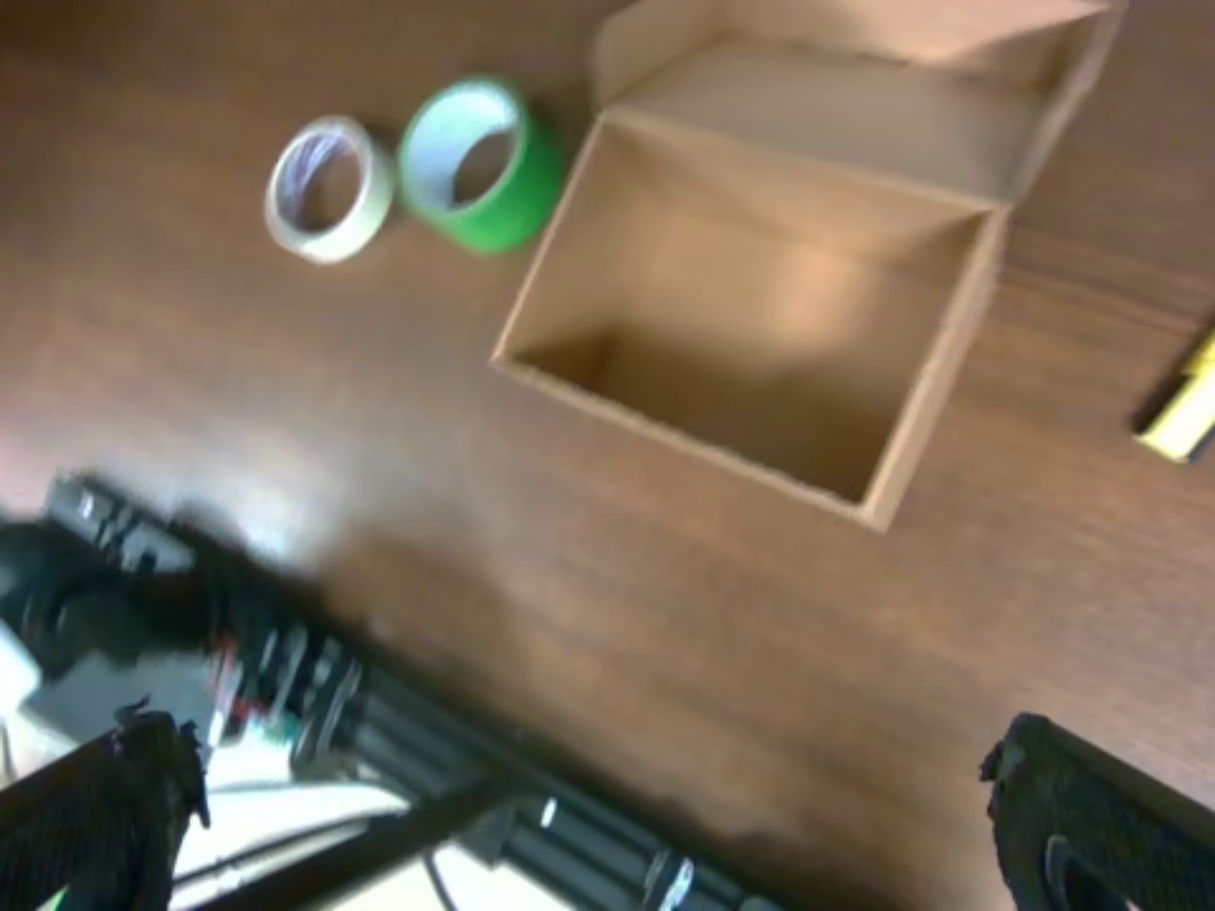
Edge to edge, the white tape roll at (335, 137) spans 9.9 cm.
In the depth comparison of the box at (763, 279) and the white tape roll at (335, 137), the closer one is the box.
